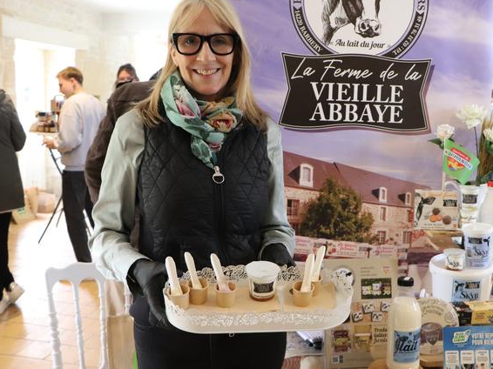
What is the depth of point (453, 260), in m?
1.649
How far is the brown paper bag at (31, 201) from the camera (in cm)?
570.7
